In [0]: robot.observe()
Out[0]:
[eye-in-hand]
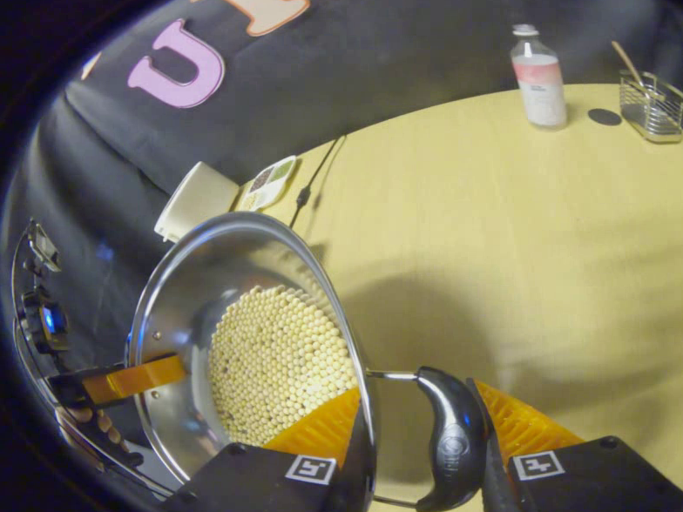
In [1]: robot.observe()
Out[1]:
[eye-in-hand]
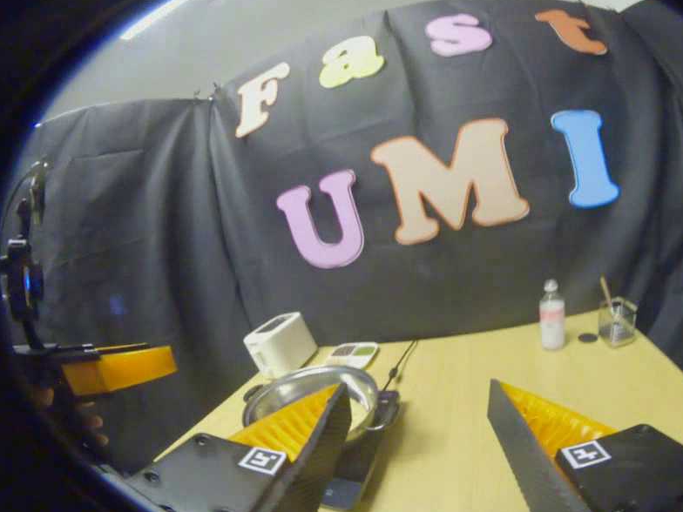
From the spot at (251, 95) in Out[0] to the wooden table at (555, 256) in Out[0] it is 22.8 in.
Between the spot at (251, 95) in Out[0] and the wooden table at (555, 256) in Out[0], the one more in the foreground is the wooden table at (555, 256) in Out[0].
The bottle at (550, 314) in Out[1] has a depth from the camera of 19.6 in.
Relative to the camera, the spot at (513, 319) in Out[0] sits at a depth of 6.0 in.
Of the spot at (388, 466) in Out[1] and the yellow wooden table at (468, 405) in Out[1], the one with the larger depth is the yellow wooden table at (468, 405) in Out[1].
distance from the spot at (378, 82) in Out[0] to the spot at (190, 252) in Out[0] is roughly 16.3 in
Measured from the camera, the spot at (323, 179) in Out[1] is 34.2 in away.
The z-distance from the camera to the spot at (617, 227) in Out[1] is 19.5 in.
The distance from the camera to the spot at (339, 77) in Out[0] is 15.9 in.
